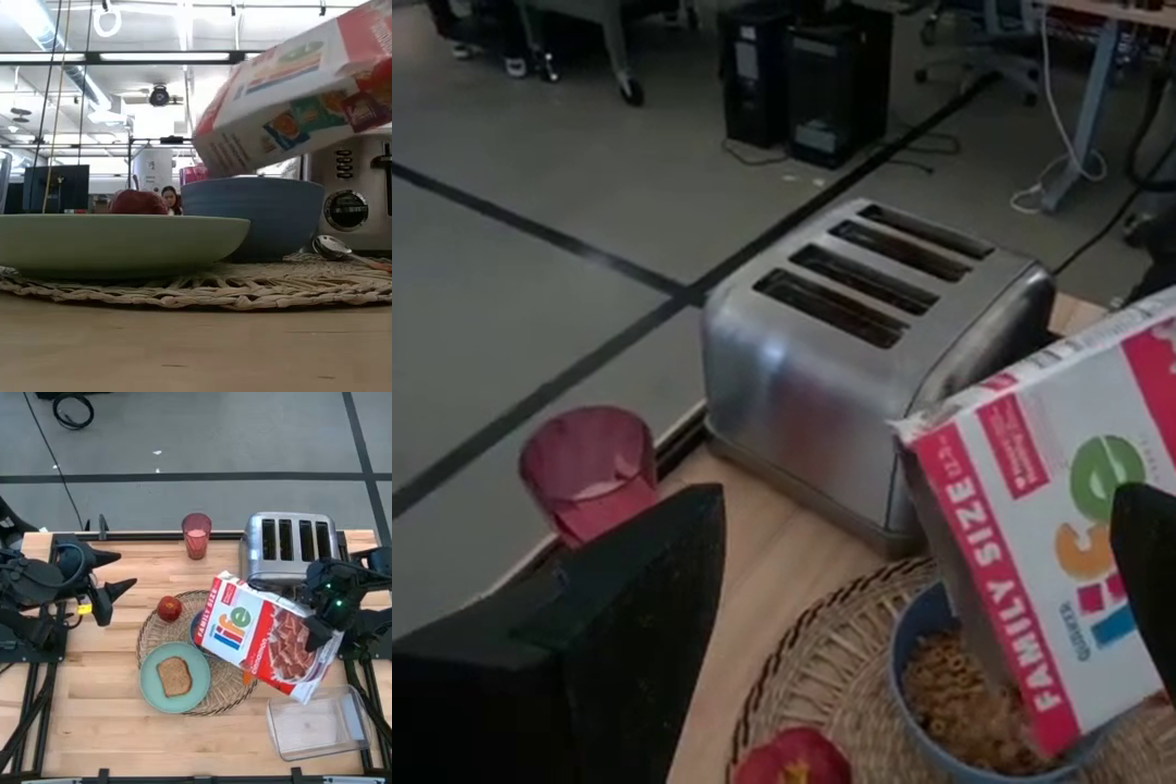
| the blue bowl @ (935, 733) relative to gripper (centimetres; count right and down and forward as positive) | 3.3, 31.5, 26.9 |
